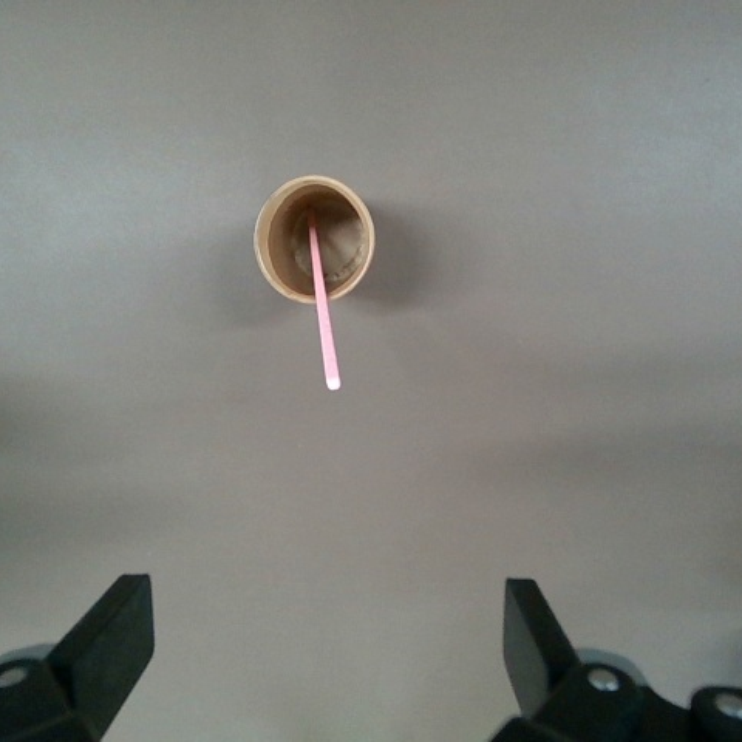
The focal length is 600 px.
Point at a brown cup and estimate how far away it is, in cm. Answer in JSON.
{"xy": [347, 238], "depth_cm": 50.9}
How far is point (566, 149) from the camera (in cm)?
50.1
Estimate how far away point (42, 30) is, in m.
0.49
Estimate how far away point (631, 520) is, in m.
0.57
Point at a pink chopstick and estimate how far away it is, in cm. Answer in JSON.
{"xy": [326, 333], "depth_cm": 36.8}
